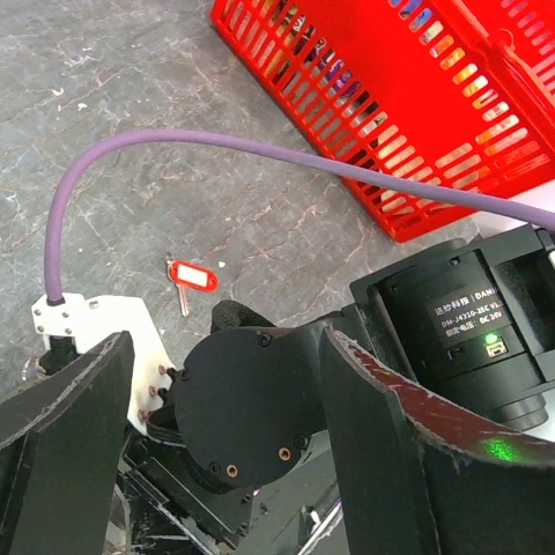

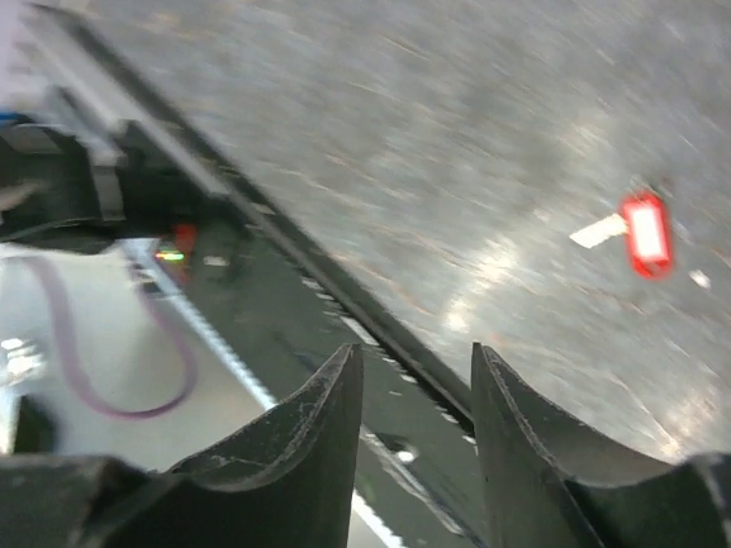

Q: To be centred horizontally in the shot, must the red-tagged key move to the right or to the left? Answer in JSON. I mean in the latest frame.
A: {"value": "left"}
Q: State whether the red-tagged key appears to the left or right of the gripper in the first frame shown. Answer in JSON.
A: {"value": "left"}
